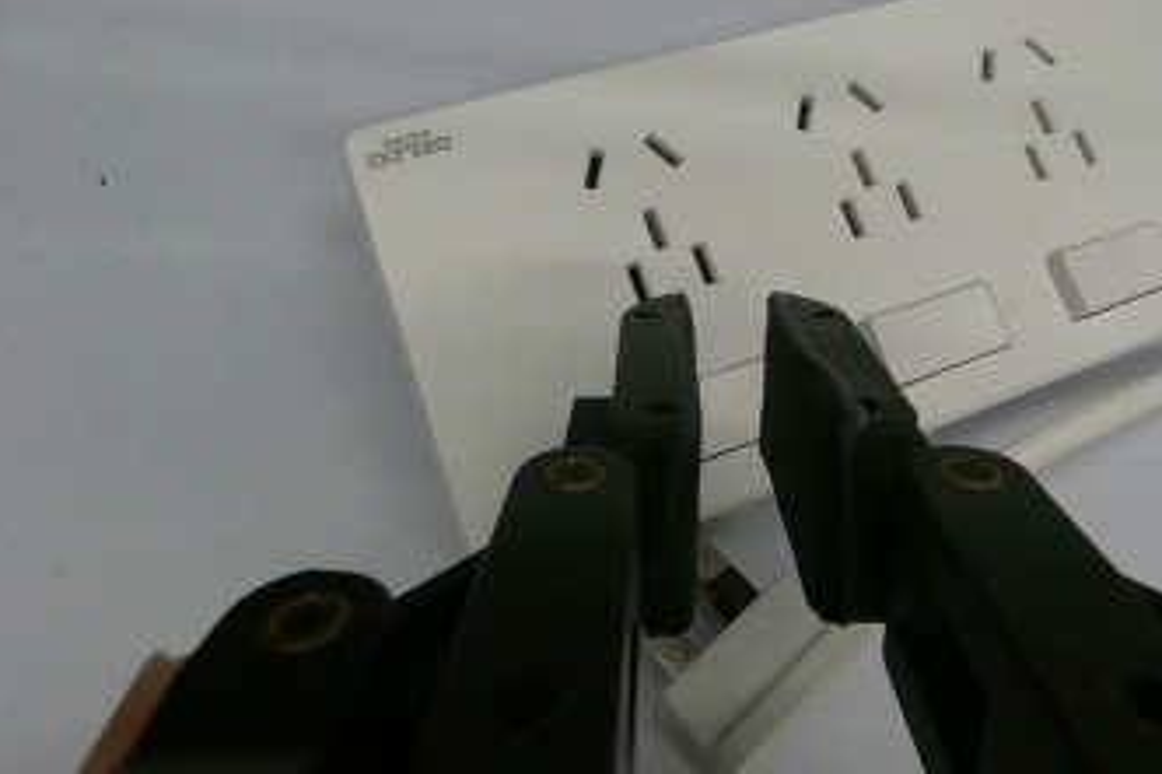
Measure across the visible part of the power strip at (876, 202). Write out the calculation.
Actual span ~ 8.3 cm
Opposite edges: (833, 20), (929, 425)
Span in pixels = sqrt((929 - 833)**2 + (425 - 20)**2) = 416 px
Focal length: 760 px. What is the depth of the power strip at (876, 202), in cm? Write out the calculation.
Distance = focal length * actual span / span in pixels = 760 * 8.3 / 416 = 15.2 cm
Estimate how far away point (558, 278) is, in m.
0.13
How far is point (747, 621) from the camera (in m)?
0.12
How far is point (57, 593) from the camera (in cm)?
13.2
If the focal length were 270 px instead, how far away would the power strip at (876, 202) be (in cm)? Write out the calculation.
Distance = focal length * actual span / span in pixels = 270 * 8.3 / 416 = 5.4 cm
